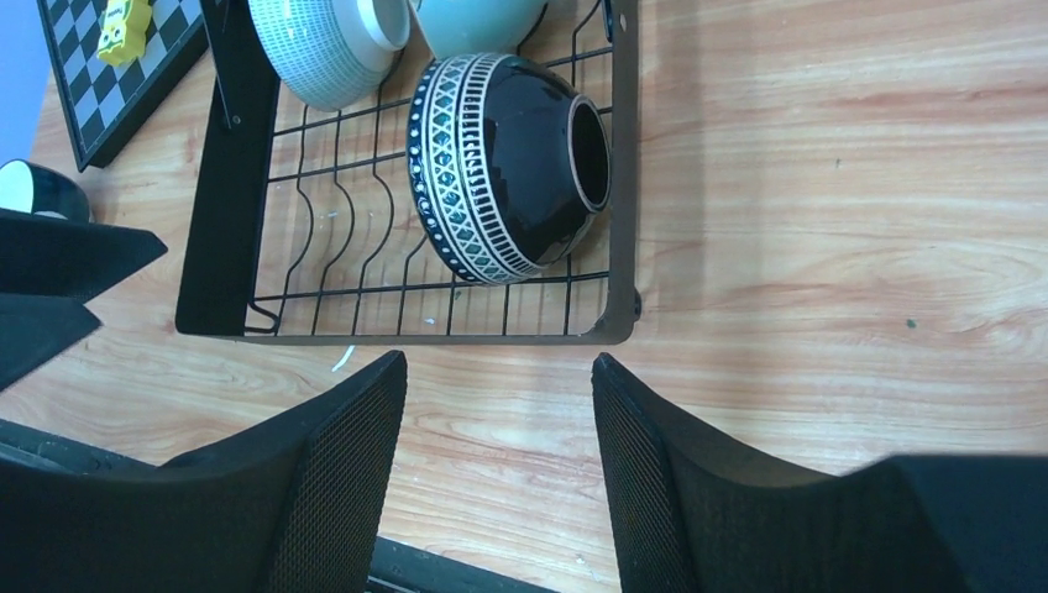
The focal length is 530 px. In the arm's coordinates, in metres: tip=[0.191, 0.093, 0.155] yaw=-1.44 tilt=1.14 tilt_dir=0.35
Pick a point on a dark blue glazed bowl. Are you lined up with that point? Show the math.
Dark blue glazed bowl: pixel (507, 138)
Where the gripper would land, going straight down: (631, 386)
Offset right in the picture ≈ -0.017 m
Offset up in the picture ≈ 0.092 m
Picture right, in the arm's axes = (cos(yaw), sin(yaw)) = (cos(-1.44), sin(-1.44)) = (0.130, -0.991)
Picture up, in the arm's axes = (-sin(yaw), cos(yaw)) = (0.991, 0.130)
Move = offset right × picture right + offset up × picture up = -0.017 × (0.130, -0.991) + 0.092 × (0.991, 0.130) = (0.089, 0.029) m
Goal = tip + move = (0.191, 0.093) + (0.089, 0.029) = (0.280, 0.122) m
Length of the move = √(0.089² + 0.029²) = 0.094 m
Lined up (within 0.02 m)? 0.094 ≥ 0.02, so no
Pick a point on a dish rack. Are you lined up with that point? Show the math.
Dish rack: pixel (314, 271)
Where the gripper would land, going straight down: (631, 386)
Offset right in the picture ≈ -0.233 m
Offset up in the picture ≈ 0.088 m
Picture right, in the arm's axes = (cos(yaw), sin(yaw)) = (cos(-1.44), sin(-1.44)) = (0.130, -0.991)
Picture up, in the arm's axes = (-sin(yaw), cos(yaw)) = (0.991, 0.130)
Move = offset right × picture right + offset up × picture up = -0.233 × (0.130, -0.991) + 0.088 × (0.991, 0.130) = (0.057, 0.242) m
Goal = tip + move = (0.191, 0.093) + (0.057, 0.242) = (0.248, 0.335) m
Length of the move = √(0.057² + 0.242²) = 0.249 m
Lined up (within 0.02 m)? 0.249 ≥ 0.02, so no
